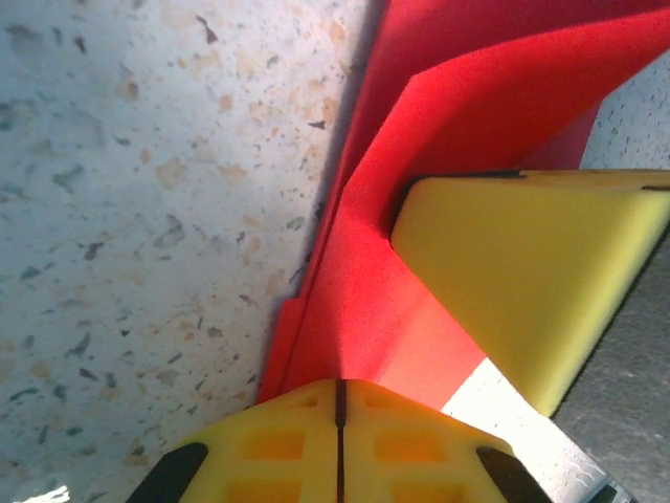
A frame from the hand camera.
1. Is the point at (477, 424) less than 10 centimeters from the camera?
Nope
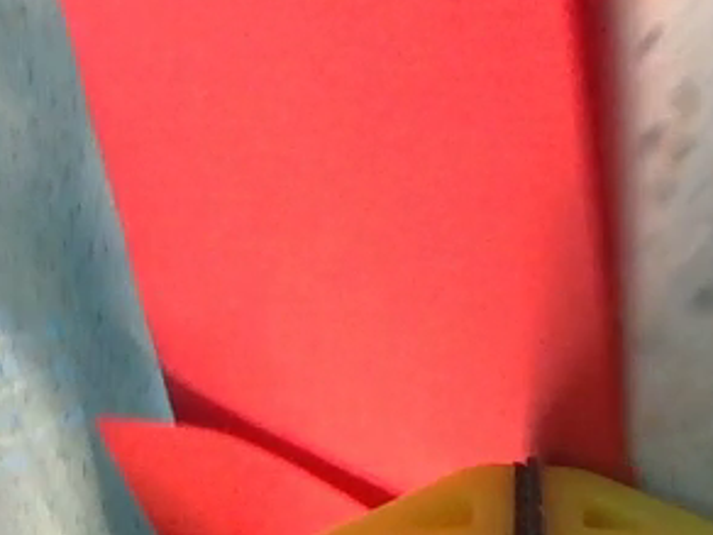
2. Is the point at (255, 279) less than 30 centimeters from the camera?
Yep
